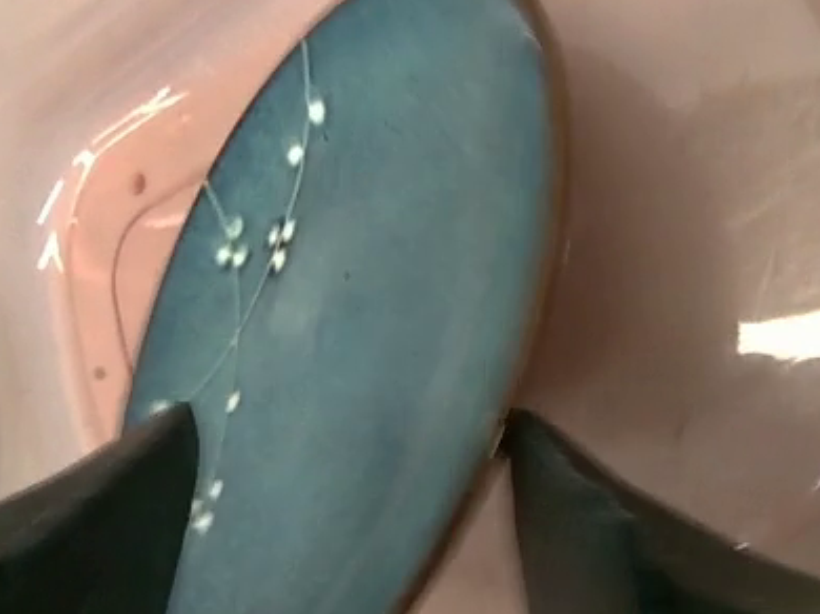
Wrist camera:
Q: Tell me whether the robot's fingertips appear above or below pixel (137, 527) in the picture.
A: above
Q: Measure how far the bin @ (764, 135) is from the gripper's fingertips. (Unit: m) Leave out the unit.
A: 0.143
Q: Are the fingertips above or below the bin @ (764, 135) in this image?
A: below
